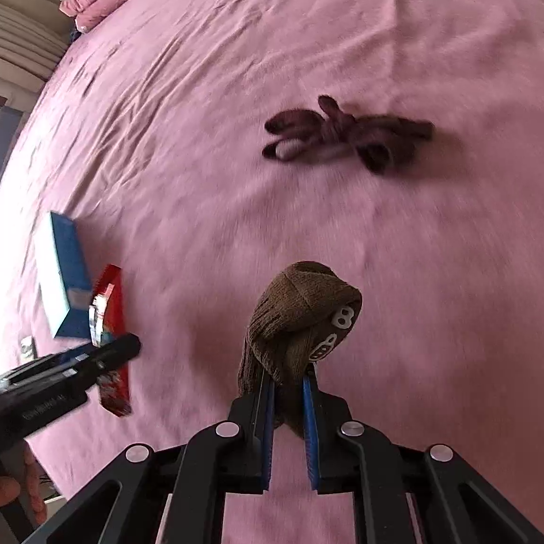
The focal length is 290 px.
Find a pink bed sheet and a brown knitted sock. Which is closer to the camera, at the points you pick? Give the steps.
Pink bed sheet: pixel (507, 265), depth ~ 13.2 cm
Brown knitted sock: pixel (307, 310), depth ~ 11.2 cm
Compare the depths: 11.2 < 13.2
Closer to the camera: brown knitted sock
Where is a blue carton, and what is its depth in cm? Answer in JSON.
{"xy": [62, 272], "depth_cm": 24.5}
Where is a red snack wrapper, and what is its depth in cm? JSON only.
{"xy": [106, 310], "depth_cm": 18.3}
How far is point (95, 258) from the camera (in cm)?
27.8
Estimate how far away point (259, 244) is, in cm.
19.5
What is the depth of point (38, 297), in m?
0.348
